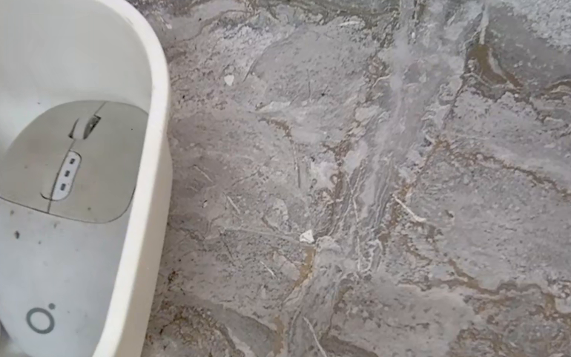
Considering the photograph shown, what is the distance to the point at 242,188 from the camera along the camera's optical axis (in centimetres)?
23.0

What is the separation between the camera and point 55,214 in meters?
0.182

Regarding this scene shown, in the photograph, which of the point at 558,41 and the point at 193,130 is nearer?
the point at 193,130

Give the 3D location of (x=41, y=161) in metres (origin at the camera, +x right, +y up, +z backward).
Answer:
(-0.097, 0.006, -0.191)

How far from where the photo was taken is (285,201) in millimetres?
227

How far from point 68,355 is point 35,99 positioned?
0.123 metres

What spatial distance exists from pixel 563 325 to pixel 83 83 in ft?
0.740

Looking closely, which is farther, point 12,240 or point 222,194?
point 222,194

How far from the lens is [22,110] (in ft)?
0.805

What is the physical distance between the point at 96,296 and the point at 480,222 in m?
0.163

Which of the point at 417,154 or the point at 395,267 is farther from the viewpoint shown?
the point at 417,154

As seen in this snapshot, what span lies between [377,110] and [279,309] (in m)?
0.102

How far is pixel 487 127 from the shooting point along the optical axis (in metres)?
0.244

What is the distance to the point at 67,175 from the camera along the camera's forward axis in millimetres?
189

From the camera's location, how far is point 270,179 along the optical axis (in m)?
0.232

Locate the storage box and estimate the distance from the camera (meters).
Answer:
[159, 171], 0.164 meters

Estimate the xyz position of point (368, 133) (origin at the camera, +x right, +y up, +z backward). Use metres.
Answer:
(0.037, 0.018, -0.243)

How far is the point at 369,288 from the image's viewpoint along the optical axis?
0.210m
